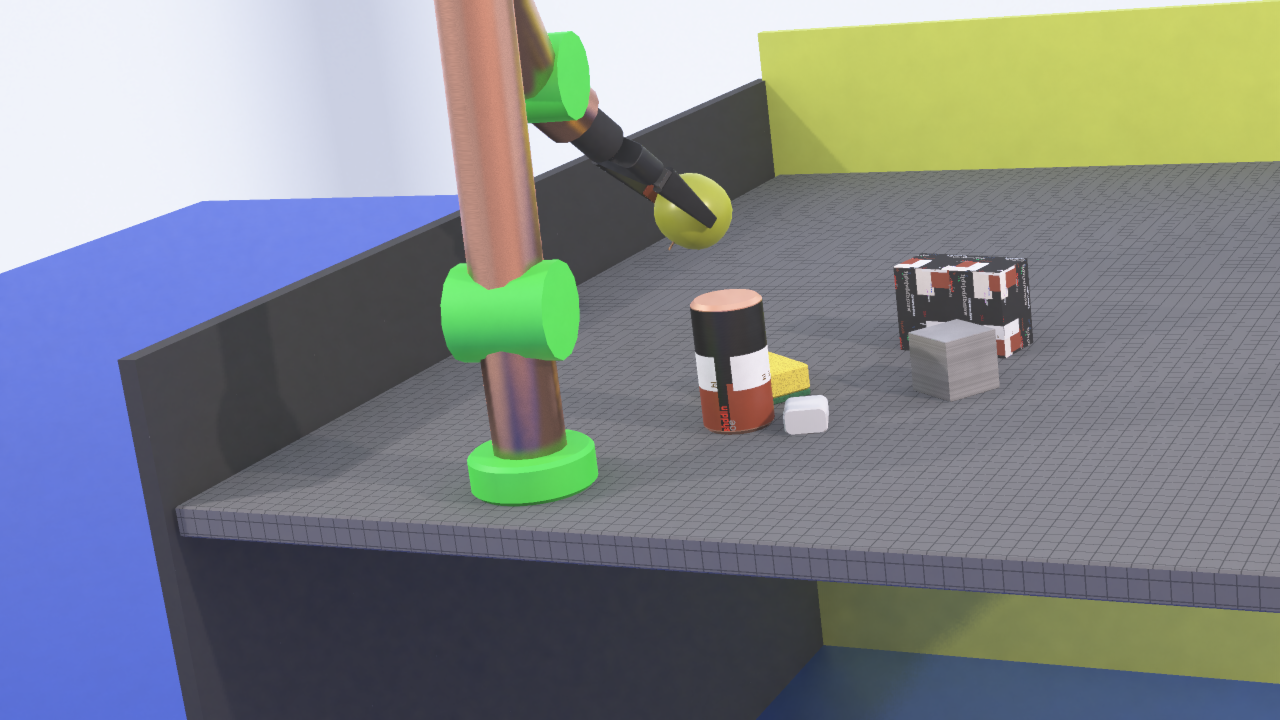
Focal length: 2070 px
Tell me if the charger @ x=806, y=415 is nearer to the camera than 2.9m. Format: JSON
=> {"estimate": true}
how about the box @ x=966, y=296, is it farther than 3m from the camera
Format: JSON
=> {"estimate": false}
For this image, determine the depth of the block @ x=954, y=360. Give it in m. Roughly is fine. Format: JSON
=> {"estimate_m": 1.9}
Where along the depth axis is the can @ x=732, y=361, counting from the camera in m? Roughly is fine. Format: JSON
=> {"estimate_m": 1.9}
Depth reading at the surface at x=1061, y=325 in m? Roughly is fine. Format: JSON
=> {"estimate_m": 2.1}
